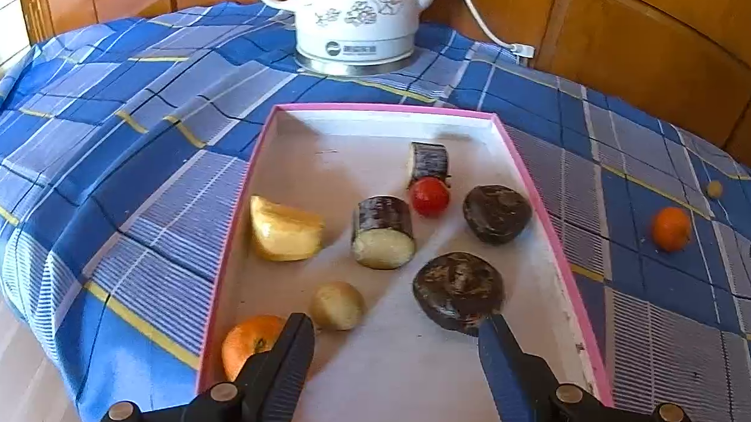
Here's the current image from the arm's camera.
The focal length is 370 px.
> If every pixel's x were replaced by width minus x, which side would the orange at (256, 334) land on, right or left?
Right.
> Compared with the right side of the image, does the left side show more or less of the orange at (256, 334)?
More.
